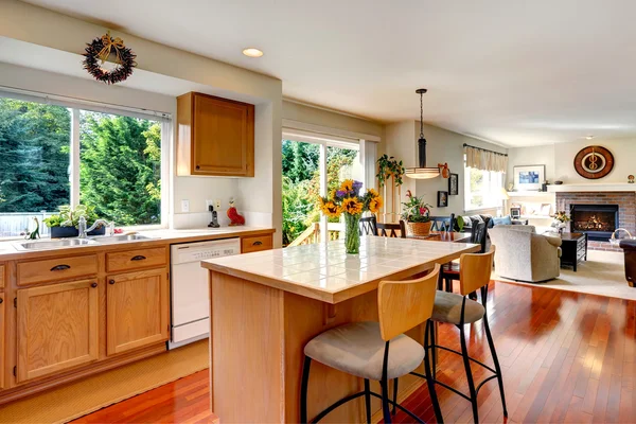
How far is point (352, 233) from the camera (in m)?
2.15
